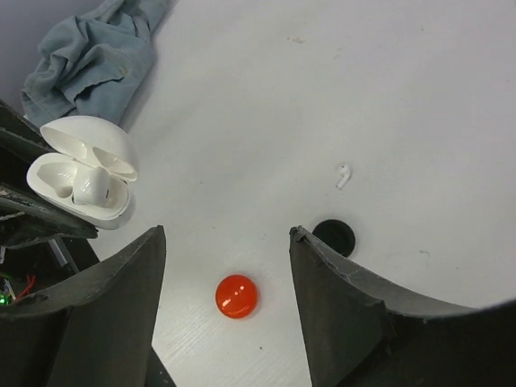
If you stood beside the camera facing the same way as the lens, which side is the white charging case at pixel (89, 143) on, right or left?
Left.
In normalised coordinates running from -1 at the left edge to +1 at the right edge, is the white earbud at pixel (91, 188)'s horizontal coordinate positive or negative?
Negative.
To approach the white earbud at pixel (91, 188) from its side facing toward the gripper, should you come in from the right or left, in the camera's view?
Right.
